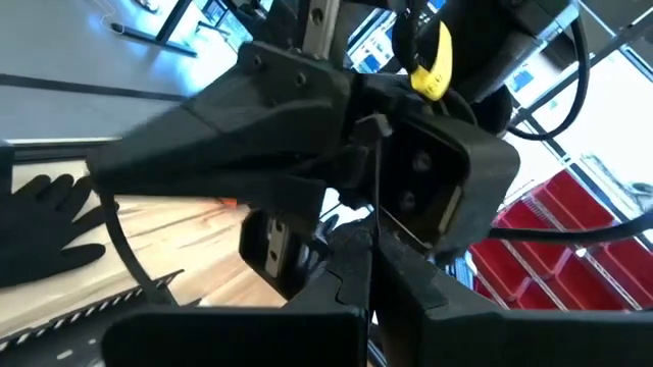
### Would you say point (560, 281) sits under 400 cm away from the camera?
yes

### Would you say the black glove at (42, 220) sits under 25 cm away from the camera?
no

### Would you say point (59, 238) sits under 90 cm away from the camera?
yes

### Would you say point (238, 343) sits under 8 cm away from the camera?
yes

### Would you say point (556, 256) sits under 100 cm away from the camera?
no

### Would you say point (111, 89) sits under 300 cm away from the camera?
yes

